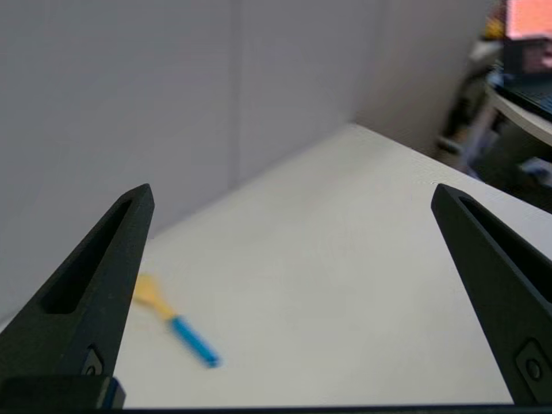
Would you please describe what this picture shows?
Two dark gripper fingers frame a pale table beside a grey wall or partition, with a blurry two-coloured utensil on the left and part of a screen and other clutter at the upper right.
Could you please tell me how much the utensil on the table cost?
I'm afraid I can't tell its price from the photo.
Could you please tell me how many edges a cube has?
Twelve edges.
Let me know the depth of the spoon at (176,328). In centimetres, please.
45.1cm.
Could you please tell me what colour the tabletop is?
The tabletop is white.
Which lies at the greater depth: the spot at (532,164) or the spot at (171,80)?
The spot at (532,164).
